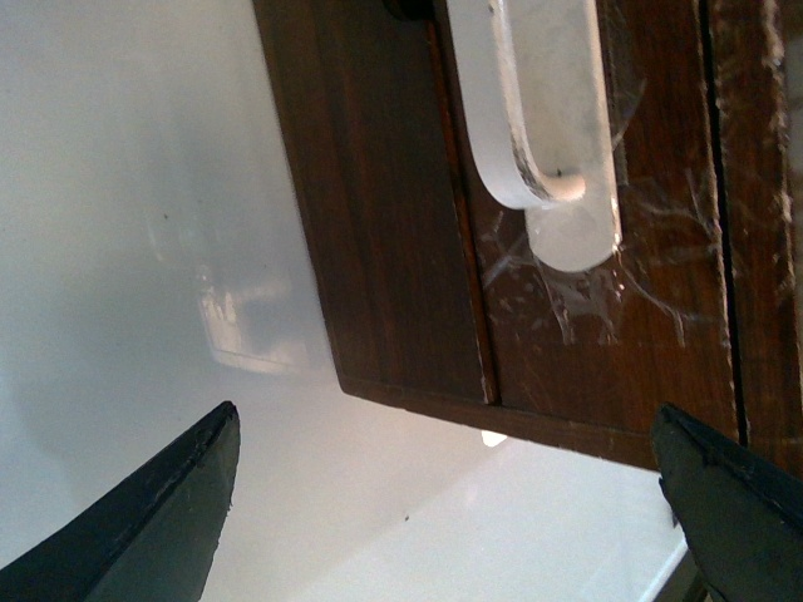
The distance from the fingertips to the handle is 9.5 cm.
